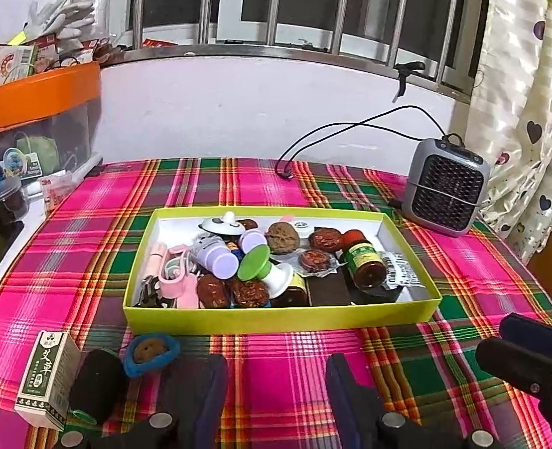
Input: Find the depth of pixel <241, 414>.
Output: Around 7.0 inches
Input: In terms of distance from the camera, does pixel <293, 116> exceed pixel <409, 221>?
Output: Yes
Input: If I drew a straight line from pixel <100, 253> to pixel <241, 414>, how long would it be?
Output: Around 9.5 inches
